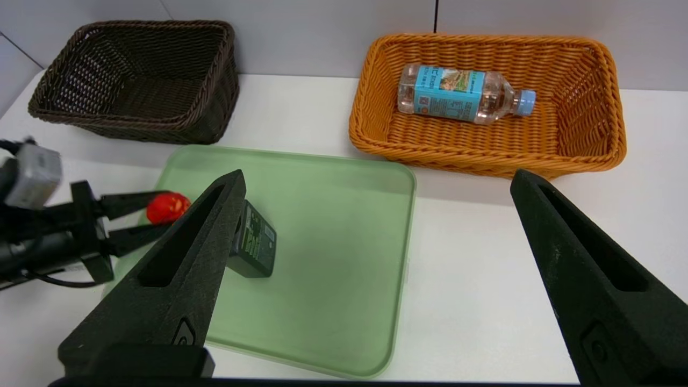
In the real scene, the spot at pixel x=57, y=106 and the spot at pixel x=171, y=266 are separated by 64.0 cm, point to point.
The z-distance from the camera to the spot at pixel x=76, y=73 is 56.5 cm.
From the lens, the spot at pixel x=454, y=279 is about 40.5 cm away.
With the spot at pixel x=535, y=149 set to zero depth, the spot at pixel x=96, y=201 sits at -8.6 cm.
